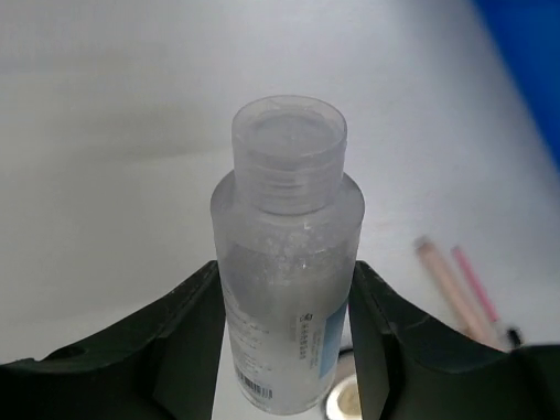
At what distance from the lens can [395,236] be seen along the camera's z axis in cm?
30.5

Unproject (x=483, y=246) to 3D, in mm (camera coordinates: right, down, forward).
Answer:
(157, 28, 323)

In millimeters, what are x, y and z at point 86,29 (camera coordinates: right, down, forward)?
(-99, -92, 227)

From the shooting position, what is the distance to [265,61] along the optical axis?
9.74 inches

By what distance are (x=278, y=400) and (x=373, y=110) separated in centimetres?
18.5

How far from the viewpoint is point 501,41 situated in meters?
0.26

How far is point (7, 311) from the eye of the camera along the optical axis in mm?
275

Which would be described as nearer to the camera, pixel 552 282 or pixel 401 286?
pixel 401 286

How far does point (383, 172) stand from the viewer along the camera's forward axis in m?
0.29

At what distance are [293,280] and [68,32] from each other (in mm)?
193

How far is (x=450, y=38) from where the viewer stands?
0.854ft

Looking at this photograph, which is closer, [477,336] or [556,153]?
[556,153]

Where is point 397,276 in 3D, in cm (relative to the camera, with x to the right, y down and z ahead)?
(8.8, 5.0, 31.8)

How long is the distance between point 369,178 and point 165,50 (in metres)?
0.14

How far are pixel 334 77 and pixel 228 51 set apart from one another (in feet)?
0.21

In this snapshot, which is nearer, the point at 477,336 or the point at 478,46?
the point at 478,46

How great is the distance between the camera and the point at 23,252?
0.864 feet

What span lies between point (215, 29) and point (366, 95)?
0.10m

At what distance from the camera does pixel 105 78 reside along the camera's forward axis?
0.24 meters

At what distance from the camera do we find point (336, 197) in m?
0.11

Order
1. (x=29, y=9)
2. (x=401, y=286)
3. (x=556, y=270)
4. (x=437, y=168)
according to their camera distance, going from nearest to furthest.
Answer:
(x=29, y=9)
(x=437, y=168)
(x=401, y=286)
(x=556, y=270)

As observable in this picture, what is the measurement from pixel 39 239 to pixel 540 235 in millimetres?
357

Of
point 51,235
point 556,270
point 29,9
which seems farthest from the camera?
point 556,270
